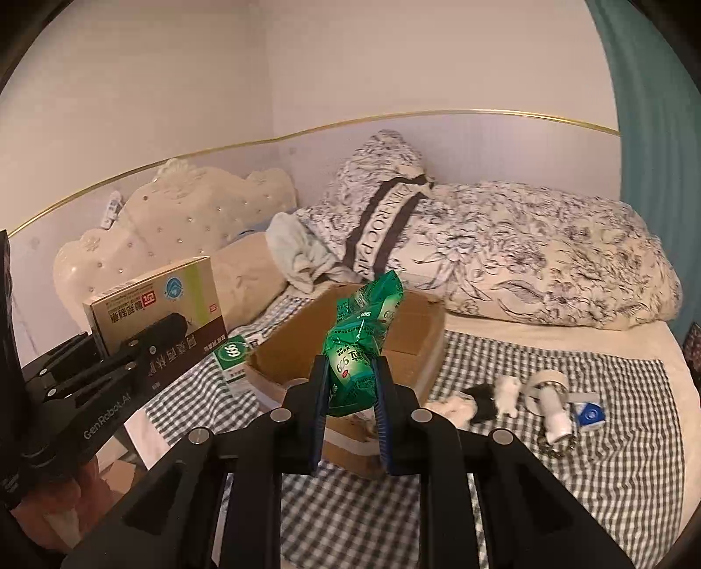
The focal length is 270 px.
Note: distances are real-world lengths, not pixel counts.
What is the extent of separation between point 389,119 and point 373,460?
146.7cm

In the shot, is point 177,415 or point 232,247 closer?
point 177,415

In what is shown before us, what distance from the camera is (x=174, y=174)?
110.9 cm

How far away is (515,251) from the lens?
0.559m

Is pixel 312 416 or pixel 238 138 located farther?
pixel 238 138

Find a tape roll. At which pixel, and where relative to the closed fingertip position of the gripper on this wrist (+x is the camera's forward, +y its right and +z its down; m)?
(544, 384), offset (0.212, 0.318, 0.111)

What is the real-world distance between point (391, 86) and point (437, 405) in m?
1.457

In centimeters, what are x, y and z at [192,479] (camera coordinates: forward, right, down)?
(4.4, -3.6, 4.3)

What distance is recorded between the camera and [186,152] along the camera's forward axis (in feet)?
3.847

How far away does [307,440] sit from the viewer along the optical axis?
0.211ft

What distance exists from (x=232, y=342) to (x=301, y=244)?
443mm

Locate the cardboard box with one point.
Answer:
[415,346]

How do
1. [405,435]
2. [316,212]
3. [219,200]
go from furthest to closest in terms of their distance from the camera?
[219,200]
[316,212]
[405,435]

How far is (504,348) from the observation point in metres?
0.503

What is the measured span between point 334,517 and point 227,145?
1.806 m

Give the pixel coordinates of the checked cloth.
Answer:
(568, 481)

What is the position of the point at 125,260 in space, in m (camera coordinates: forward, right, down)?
(0.932, -1.043, -0.159)

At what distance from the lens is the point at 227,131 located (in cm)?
134.5

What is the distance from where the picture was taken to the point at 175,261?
1151 millimetres

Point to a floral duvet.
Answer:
(526, 253)

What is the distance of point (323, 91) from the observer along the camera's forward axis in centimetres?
131.1

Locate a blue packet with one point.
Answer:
(589, 412)

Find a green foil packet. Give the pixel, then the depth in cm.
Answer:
[358,350], 11.0 cm
